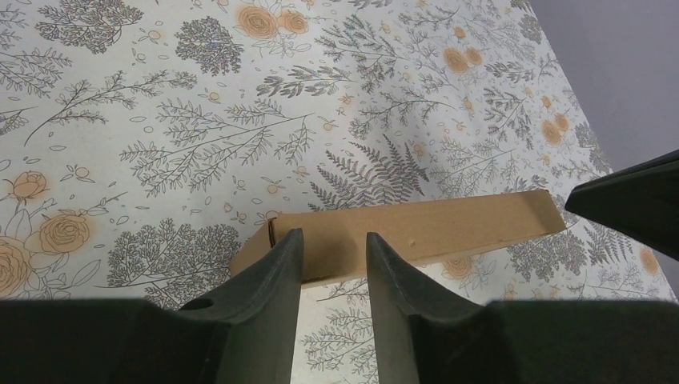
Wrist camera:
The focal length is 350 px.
Query: From where this photo was taken, how far away is pixel 229,244?
Result: Approximately 269 mm.
Query: i need the depth for pixel 445,293
Result: Approximately 83 mm.
Query: Would you say pixel 87,198 sits under 100 mm away from the camera? Reply YES or NO.
Result: NO.
Query: How much is the distance from pixel 229,244 to pixel 508,142?
Result: Approximately 374 mm.
Query: Of pixel 379,66 and pixel 601,267, which is a longer way from the camera?
Result: Pixel 601,267.
